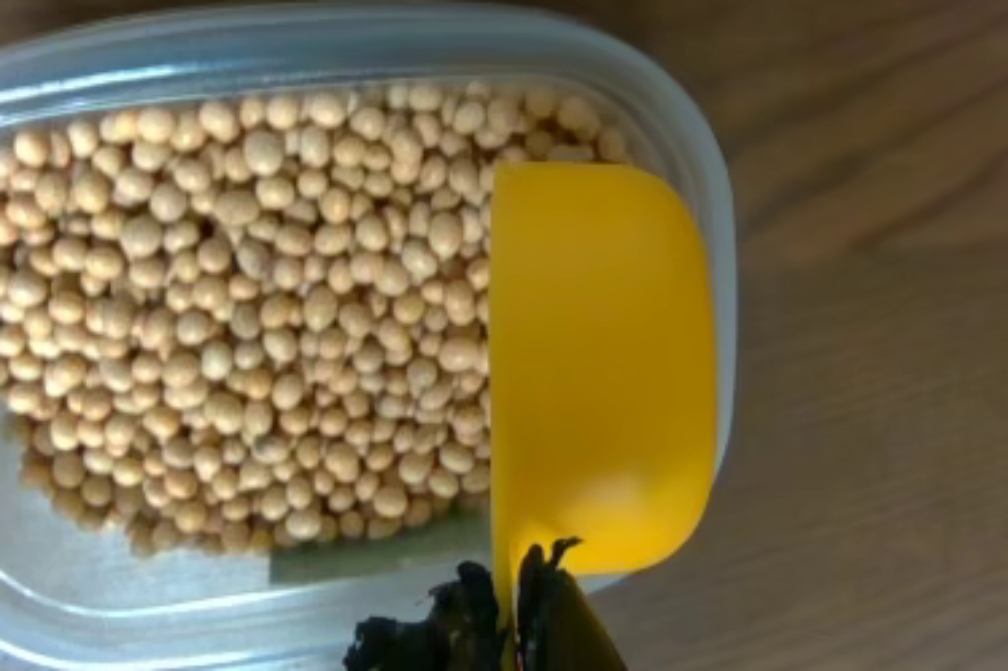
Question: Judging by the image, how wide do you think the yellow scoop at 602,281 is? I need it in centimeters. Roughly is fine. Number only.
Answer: 3

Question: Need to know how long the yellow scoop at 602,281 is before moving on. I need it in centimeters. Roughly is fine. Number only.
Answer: 5

